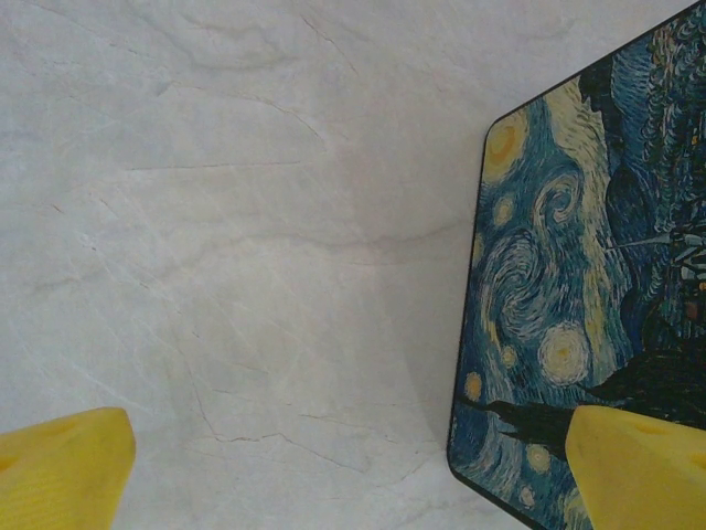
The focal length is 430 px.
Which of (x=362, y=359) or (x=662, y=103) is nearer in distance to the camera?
(x=662, y=103)

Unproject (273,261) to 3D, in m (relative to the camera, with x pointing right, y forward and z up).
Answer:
(-0.045, 0.263, 0.003)

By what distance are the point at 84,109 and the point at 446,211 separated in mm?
229

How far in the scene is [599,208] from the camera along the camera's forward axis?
0.21 metres

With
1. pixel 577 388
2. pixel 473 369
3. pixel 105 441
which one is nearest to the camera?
pixel 105 441

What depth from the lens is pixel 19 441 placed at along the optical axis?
0.242ft

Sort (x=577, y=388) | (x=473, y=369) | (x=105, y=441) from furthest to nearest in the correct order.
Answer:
(x=473, y=369), (x=577, y=388), (x=105, y=441)

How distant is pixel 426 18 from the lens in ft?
1.01

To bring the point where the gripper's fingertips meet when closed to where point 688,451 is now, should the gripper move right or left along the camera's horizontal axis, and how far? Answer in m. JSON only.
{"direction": "right", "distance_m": 0.055}

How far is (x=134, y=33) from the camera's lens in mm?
248

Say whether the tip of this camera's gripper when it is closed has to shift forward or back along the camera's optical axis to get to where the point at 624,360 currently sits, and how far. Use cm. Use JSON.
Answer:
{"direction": "forward", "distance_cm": 8.3}

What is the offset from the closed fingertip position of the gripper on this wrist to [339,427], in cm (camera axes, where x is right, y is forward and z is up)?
(-0.5, 17.4, -6.4)

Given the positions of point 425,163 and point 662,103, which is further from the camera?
point 425,163

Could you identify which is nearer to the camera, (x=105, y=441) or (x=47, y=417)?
(x=105, y=441)

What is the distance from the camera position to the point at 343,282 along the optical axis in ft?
0.90

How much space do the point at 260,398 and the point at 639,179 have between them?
0.23 meters

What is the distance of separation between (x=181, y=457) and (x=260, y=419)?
1.85 inches

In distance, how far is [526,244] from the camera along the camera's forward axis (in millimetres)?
253

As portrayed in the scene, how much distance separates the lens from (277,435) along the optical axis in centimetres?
25.5

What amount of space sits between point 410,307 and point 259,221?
0.370ft

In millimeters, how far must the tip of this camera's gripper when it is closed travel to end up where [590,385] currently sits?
144

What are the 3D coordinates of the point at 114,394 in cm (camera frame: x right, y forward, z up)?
(-12.5, 23.1, -6.9)

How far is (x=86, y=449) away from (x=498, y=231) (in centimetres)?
25.7

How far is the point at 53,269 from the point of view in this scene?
0.23m

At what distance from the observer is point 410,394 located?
11.15 inches

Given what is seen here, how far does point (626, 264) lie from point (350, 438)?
18.0cm

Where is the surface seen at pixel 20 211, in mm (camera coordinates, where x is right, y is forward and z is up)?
(-171, 224, 29)
